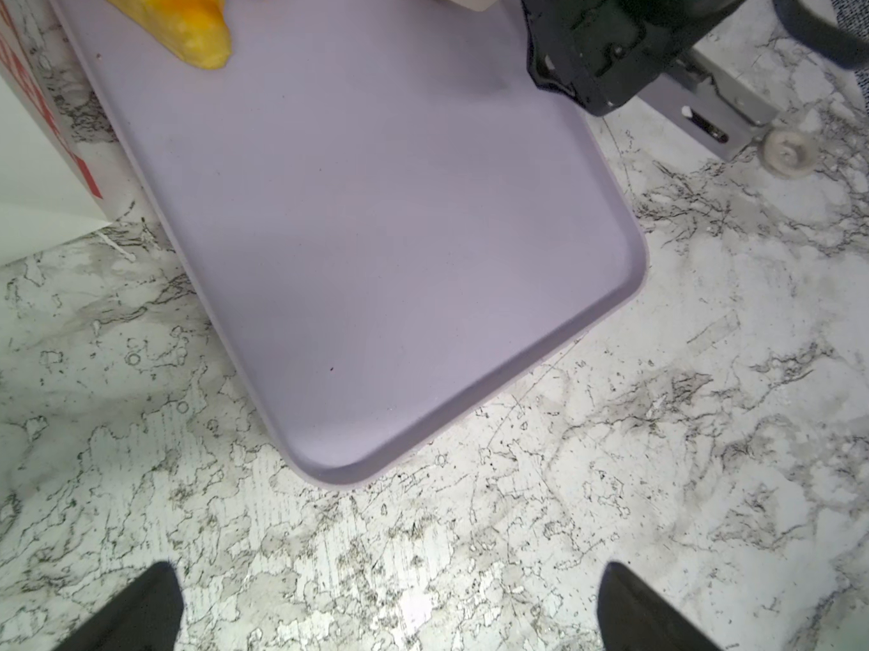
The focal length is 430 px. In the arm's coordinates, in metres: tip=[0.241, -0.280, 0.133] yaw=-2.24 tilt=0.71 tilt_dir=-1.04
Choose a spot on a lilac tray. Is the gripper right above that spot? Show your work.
Lilac tray: pixel (402, 228)
Where the gripper would land: (302, 501)
Gap right in the image ≈ 0.053 m
Gap up in the image ≈ 0.140 m
Image right, in the arm's axes = (cos(yaw), sin(yaw)) = (cos(-2.24), sin(-2.24)) = (-0.620, -0.784)
Image up, in the arm's axes = (-sin(yaw), cos(yaw)) = (0.784, -0.620)
Move = gap right × image right + gap up × image up = 0.053 × (-0.620, -0.784) + 0.140 × (0.784, -0.620) = (0.077, -0.128) m
Target = tip + move = (0.241, -0.280) + (0.077, -0.128) = (0.318, -0.408) m
Distance to move = √(0.077² + (-0.128)²) = 0.149 m
Lined up (within 0.02 m)? 0.149 ≥ 0.02, so no
